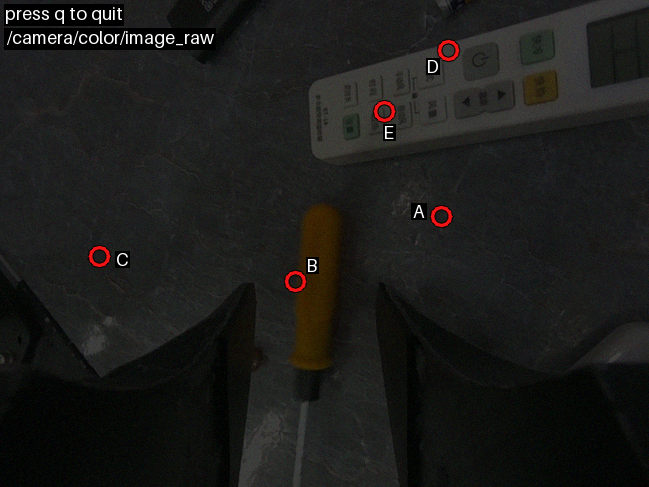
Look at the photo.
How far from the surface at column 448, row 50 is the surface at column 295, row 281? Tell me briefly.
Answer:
approx 12.1 centimeters
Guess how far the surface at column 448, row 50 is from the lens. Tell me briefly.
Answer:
Maybe 14.5 centimeters.
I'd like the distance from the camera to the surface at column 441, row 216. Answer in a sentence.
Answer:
The depth is 16.6 centimeters.
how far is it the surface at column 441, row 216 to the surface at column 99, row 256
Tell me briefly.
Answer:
~23.0 centimeters
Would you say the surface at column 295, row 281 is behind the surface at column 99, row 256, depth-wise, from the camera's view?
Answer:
Nope.
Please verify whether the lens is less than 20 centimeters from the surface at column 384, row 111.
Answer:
Yep.
